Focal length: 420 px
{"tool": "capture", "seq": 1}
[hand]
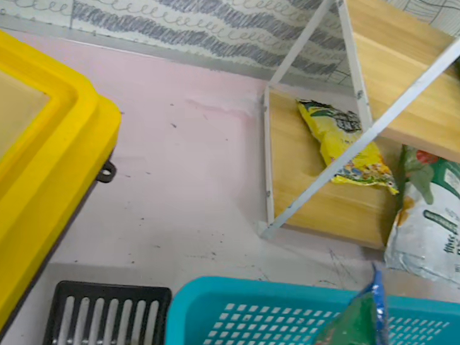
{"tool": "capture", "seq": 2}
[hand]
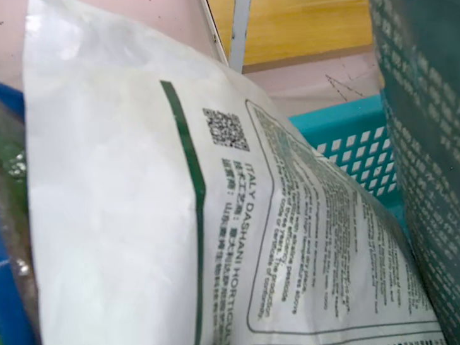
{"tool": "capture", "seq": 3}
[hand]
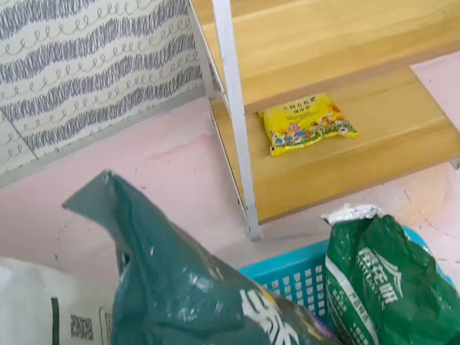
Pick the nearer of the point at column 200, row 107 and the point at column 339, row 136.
The point at column 339, row 136

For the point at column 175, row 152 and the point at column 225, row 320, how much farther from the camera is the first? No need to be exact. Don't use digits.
Forty-four centimetres

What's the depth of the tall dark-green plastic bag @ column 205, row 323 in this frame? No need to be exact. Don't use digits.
Sixteen centimetres

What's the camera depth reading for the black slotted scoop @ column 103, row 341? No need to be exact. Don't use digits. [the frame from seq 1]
Thirty-eight centimetres

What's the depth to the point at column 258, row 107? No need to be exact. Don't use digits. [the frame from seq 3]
Thirty-five centimetres

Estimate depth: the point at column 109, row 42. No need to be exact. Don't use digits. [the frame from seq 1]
Fifty-eight centimetres

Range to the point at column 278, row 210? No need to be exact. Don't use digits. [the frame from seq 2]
Twelve centimetres

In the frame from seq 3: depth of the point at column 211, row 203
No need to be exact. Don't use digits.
Fifty-five centimetres

